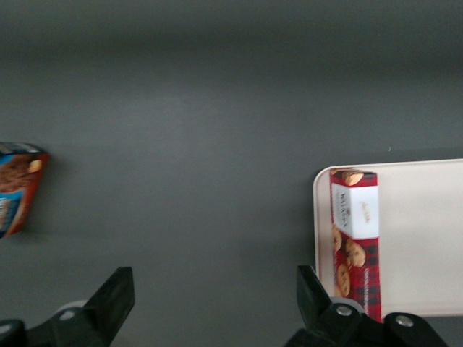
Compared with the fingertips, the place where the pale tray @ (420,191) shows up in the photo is higher.
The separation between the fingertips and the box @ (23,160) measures 43.7 centimetres.
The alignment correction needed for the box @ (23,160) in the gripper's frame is 32.3 centimetres left and 3.1 centimetres up.
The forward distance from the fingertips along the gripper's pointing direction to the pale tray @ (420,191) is 29.7 centimetres.
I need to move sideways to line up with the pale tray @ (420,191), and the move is 32.4 centimetres right.
